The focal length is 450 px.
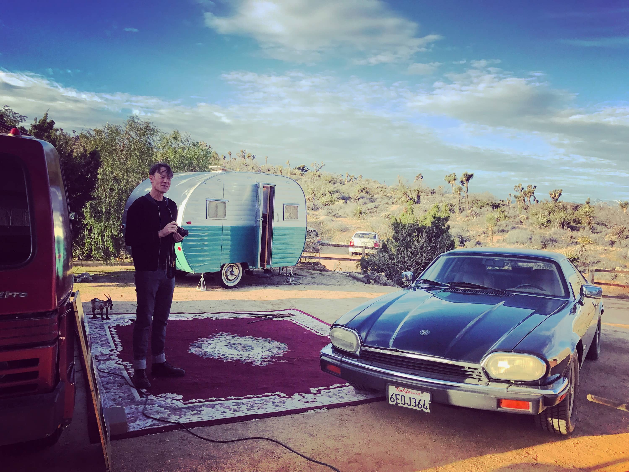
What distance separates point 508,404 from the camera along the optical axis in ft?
10.3

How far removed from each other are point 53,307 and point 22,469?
1283mm

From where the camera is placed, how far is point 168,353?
5.54 metres

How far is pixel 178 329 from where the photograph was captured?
675 cm

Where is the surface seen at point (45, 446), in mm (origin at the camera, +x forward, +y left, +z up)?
(3150, 1869, -1462)

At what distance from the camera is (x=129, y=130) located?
1559 centimetres

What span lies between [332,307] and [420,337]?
19.1ft

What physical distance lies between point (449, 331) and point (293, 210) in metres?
9.29

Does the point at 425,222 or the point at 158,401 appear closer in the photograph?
the point at 158,401

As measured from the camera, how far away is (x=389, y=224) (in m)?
18.5

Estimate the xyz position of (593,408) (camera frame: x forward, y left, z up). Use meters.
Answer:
(4.27, -2.63, -1.63)

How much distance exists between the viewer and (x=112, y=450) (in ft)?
10.4

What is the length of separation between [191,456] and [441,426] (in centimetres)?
205

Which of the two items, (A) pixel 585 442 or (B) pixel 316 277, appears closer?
(A) pixel 585 442

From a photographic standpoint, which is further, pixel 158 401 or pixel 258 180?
pixel 258 180

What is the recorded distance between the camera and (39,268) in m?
2.48

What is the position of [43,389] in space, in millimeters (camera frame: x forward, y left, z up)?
(2510, 1504, -849)

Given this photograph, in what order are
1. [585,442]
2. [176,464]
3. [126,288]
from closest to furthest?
[176,464] < [585,442] < [126,288]

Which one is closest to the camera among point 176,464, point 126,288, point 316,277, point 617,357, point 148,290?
point 176,464

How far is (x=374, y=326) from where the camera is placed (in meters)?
3.89

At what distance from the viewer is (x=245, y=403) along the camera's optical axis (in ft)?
13.5

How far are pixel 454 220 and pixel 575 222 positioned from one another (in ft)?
29.3

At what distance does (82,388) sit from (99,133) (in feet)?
40.8
